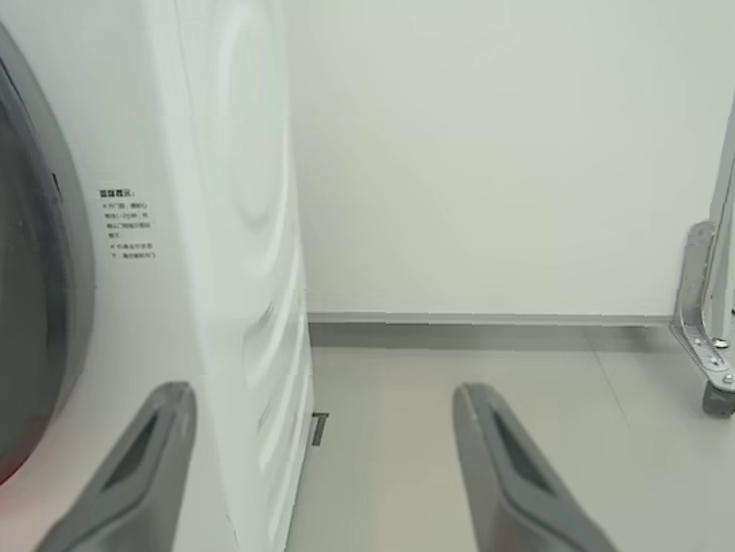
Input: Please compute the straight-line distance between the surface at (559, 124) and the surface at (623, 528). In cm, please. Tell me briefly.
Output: Approximately 60.4 centimeters.
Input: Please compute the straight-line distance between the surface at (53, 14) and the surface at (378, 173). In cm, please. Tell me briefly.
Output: Approximately 75.3 centimeters.
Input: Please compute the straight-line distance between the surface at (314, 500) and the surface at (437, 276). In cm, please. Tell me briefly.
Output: Approximately 47.6 centimeters.
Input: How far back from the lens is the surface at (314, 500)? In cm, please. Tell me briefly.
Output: Maybe 89.6 centimeters.
